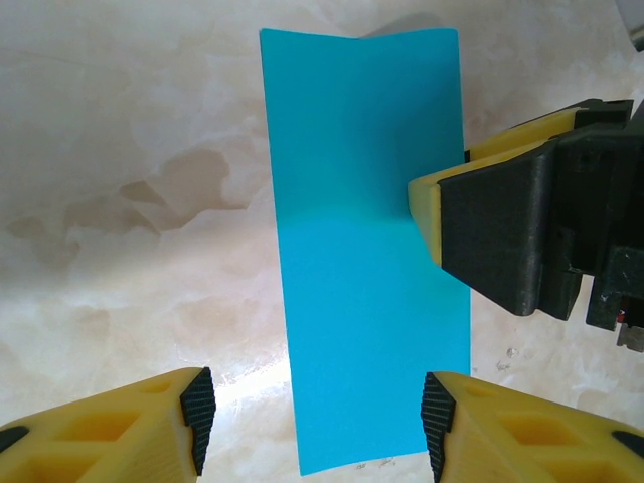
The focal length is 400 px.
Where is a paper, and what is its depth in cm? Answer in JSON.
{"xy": [365, 111], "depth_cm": 17.9}
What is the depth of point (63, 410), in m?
0.070
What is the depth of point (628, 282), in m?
0.107
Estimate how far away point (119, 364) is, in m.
0.146
